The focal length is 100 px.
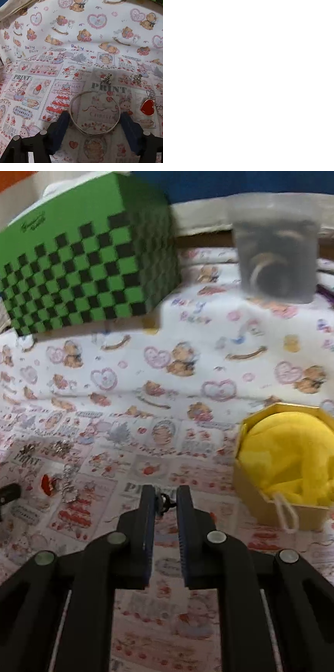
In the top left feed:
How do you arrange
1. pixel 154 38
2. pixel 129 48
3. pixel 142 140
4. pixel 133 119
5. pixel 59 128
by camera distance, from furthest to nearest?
pixel 129 48 > pixel 154 38 > pixel 133 119 > pixel 59 128 > pixel 142 140

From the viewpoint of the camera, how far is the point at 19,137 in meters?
0.065

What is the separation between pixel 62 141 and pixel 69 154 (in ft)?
0.060

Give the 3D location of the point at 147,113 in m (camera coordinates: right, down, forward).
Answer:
(0.093, 0.045, 0.113)

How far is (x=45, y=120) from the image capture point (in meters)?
0.121

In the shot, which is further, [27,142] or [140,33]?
[140,33]

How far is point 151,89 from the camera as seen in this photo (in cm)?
14.1

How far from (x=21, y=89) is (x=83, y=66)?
0.124 meters

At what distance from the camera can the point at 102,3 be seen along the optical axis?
0.424 ft

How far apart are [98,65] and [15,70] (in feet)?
0.627

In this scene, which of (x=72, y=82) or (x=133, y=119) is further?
(x=72, y=82)

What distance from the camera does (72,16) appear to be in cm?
16.2

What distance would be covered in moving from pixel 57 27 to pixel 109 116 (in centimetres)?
19.4

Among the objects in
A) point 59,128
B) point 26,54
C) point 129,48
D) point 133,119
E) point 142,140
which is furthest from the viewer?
point 26,54

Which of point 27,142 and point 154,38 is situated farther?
point 154,38

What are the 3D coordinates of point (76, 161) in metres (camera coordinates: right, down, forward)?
(-0.009, 0.089, 0.086)

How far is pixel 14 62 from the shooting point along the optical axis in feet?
0.706

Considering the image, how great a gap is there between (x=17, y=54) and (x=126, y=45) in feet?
1.061

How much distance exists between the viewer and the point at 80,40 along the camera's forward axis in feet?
0.656

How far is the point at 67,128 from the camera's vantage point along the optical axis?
0.112 metres

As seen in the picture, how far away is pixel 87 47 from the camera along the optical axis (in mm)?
214

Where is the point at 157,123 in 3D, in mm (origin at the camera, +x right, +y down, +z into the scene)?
(109, 61, 103)

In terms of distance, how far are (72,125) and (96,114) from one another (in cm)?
3.3
